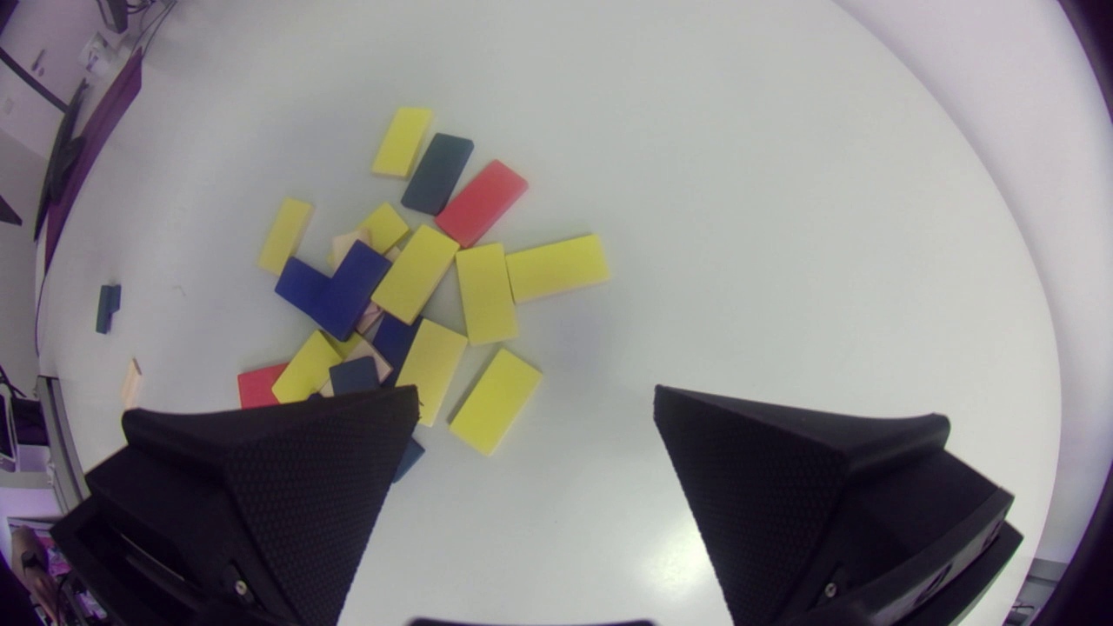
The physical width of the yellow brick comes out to 21 mm.
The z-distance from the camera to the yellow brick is 159 mm.
